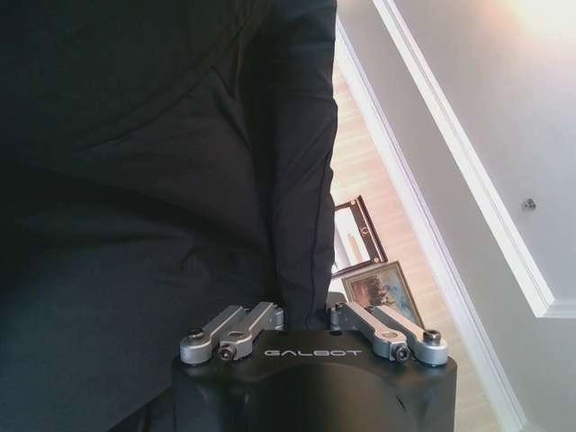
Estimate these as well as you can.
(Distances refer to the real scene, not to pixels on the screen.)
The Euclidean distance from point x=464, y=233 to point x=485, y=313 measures 0.8 m.
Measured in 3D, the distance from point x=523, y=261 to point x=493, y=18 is 1.7 m.
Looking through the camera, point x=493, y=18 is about 2.1 m away.
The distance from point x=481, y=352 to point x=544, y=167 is 2.0 m.
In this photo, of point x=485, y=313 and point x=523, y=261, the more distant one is point x=485, y=313.
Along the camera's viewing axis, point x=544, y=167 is 2.1 m out.
